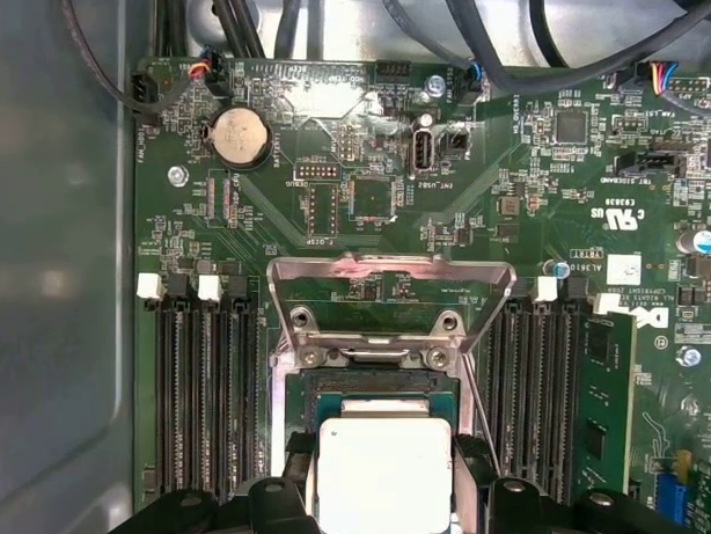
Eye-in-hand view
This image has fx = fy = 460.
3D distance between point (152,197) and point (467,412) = 14.5 cm
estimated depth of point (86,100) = 14.5 cm
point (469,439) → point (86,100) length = 16.3 cm
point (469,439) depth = 14.4 cm
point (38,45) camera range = 12.3 cm
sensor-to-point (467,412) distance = 17.4 cm
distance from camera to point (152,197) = 17.2 cm
